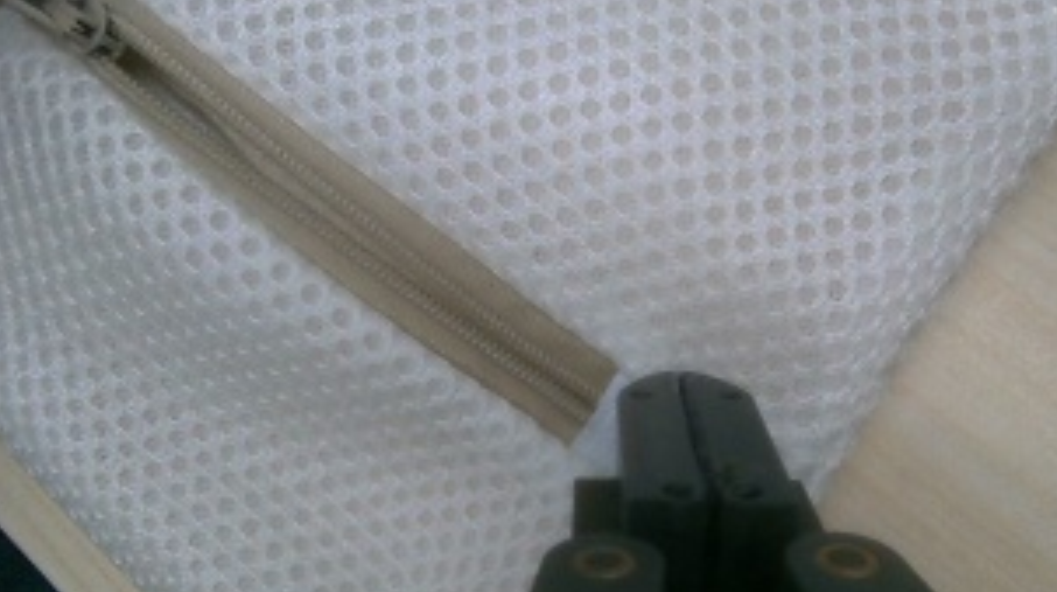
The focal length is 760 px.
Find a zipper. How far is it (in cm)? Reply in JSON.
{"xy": [358, 246], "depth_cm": 11.0}
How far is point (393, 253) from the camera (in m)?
0.109
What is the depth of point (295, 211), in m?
0.110
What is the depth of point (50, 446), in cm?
11.9
